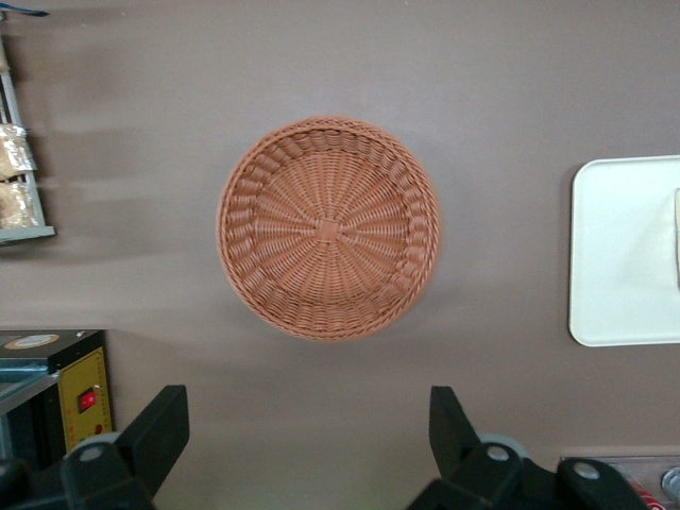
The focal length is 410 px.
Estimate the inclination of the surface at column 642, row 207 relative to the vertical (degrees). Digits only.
90

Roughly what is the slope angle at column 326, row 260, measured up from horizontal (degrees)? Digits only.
1

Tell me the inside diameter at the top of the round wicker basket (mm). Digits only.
276

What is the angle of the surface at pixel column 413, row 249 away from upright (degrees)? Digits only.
35

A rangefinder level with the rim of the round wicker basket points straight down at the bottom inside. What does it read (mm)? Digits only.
44

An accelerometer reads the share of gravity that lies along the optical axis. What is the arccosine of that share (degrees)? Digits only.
8

